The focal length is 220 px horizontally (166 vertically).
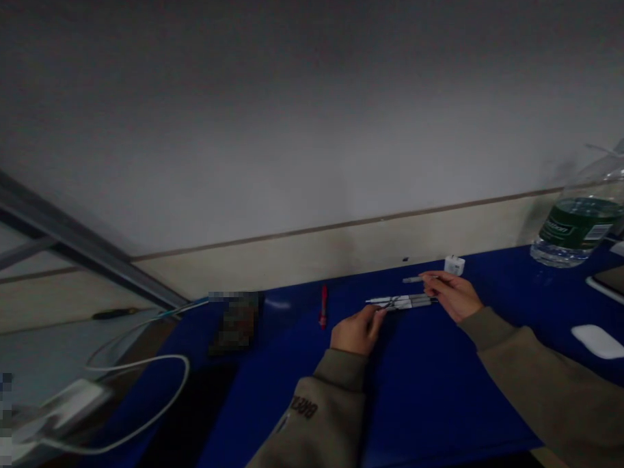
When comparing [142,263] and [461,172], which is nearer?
[461,172]

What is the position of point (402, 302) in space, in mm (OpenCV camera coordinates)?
(181, 186, 414)

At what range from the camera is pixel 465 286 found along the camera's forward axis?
0.321 metres

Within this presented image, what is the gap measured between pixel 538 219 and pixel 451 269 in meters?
0.282

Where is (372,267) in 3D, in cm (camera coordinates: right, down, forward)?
(15.1, 11.4, 54.2)

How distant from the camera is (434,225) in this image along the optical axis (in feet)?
1.500

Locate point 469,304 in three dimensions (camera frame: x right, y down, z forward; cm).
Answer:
(24.2, 14.8, 29.2)

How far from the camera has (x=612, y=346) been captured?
0.686 feet

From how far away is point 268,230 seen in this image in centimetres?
46.1

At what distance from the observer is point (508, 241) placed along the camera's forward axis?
18.16 inches

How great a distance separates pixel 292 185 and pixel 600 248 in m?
0.731

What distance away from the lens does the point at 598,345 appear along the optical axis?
0.713 ft

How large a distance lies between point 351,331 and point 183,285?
461 millimetres

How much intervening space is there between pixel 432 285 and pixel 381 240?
0.191 meters

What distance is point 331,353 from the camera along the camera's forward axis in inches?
13.37

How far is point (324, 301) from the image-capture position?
1.650 feet

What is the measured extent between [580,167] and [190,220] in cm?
75.0

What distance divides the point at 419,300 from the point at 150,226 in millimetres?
541

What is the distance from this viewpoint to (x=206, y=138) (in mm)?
404
